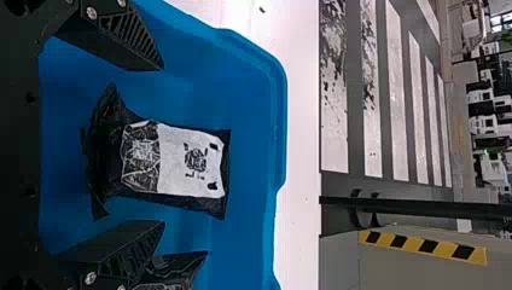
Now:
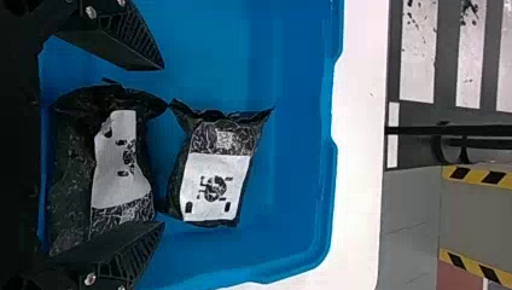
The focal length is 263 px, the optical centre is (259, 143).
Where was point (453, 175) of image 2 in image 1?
[367, 240]
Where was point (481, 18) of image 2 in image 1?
[376, 105]
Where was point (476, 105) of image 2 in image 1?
[379, 174]
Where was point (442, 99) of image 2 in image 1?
[355, 170]
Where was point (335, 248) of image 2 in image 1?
out of view
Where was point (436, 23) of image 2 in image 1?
[346, 106]
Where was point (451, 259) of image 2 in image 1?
out of view
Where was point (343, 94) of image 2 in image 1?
[281, 203]
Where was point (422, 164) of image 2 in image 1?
[342, 230]
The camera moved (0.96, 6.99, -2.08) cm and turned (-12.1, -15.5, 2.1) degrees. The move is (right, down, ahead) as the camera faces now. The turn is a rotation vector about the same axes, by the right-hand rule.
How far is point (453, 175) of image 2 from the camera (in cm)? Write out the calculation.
Same point in image 1: (367, 240)
Lens distortion: small
Without the rotation = (367, 240) rotated by (12.1, 15.5, -2.1) degrees = (457, 185)
Disparity in y = 185 − 175 = 10 px
Pixels from centre = 185 − 143 = 42 px
Depth = (focal length × move down − pixels from centre × move ahead) ÷ disparity = (263 × 6.99 − 42 × (-2.08)) ÷ 10 = (1838.37 − (-87.36)) ÷ 10 = 1925.73 ÷ 10 = 192.6 cm
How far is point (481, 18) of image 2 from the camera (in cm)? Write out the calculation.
Same point in image 1: (376, 105)
Lens distortion: small
Without the rotation = (376, 105) rotated by (12.1, 15.5, -2.1) degrees = (485, 25)
Disparity in y = 25 − 18 = 7 px, too small to triangulate
Depth by eye ≈ 215.6 cm
